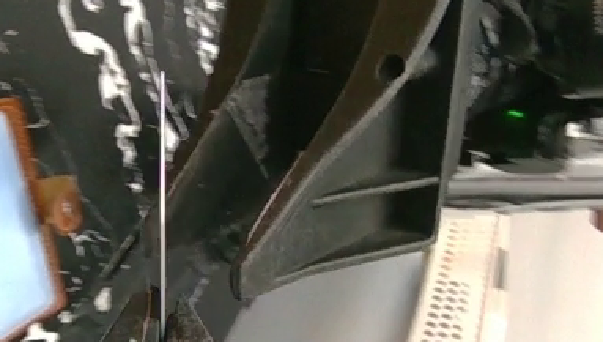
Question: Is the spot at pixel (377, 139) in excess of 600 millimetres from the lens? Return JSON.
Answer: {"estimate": false}

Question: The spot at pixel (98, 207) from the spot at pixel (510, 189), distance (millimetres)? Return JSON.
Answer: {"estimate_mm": 584}

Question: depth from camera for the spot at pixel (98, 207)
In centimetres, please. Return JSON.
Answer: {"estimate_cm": 35.5}

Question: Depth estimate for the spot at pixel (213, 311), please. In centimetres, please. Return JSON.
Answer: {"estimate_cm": 46.2}

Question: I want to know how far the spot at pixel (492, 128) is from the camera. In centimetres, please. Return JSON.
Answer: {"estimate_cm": 35.1}

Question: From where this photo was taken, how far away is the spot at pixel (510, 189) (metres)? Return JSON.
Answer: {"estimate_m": 0.829}

